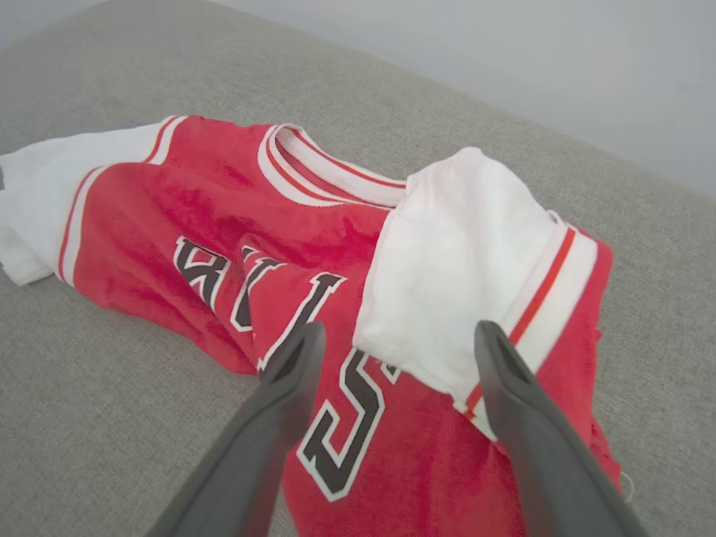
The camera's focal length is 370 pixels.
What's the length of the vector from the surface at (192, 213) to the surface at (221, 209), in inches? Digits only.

0.6

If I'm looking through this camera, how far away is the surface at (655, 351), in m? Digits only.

0.182

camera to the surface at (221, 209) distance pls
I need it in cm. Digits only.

20.0

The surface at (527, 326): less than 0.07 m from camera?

no

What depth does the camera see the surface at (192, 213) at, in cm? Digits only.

20.2

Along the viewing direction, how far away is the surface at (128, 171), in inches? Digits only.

8.5

